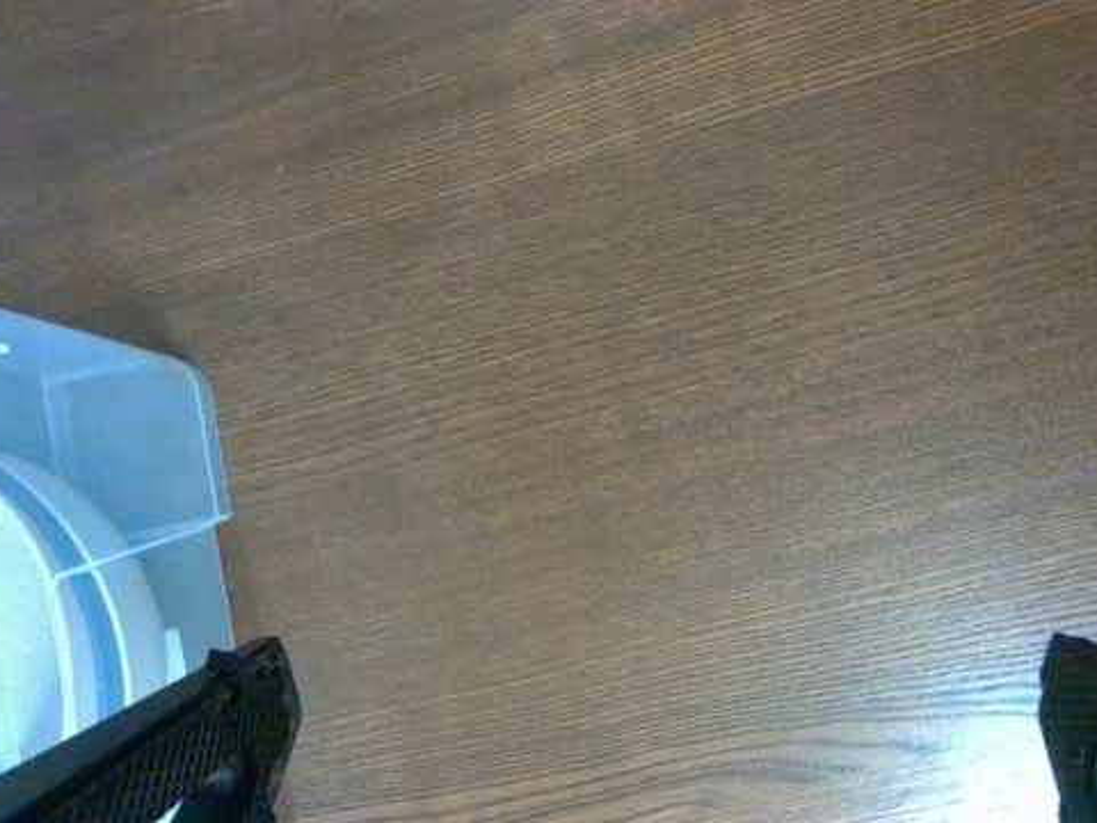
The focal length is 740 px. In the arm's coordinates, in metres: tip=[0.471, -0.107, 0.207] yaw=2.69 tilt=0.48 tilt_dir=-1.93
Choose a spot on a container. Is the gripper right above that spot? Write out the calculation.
Container: at (42, 424)
Spot straight below the gripper: (679, 518)
Error right in the image ~ -0.283 m
Error up in the image ~ 0.038 m
Image right, in the arm's axes = (cos(yaw), sin(yaw)) = (cos(2.69), sin(2.69)) = (-0.900, 0.436)
Image up, in the arm's axes = (-sin(yaw), cos(yaw)) = (-0.436, -0.900)
Move = error right * image right + error up * image up = -0.283 * (-0.900, 0.436) + 0.038 * (-0.436, -0.900) = (0.238, -0.158) m
New position = tip + move = (0.471, -0.107) + (0.238, -0.158) = (0.709, -0.265) m
Distance to move = sqrt(0.238**2 + (-0.158)**2) = 0.286 m
Lined up (within 0.02 m)? 0.286 >= 0.02, so no
